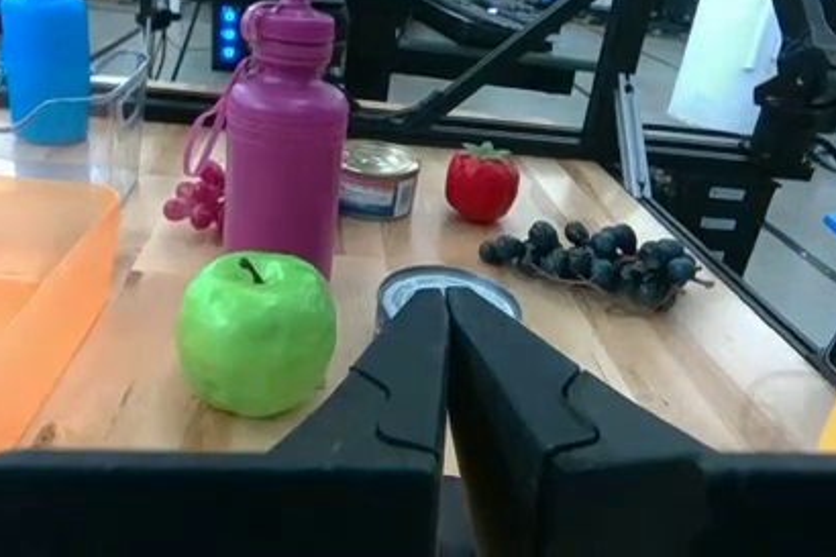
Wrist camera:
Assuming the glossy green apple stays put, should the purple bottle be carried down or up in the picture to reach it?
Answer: down
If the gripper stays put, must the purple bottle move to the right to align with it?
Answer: yep
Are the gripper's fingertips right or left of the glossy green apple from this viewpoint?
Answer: right
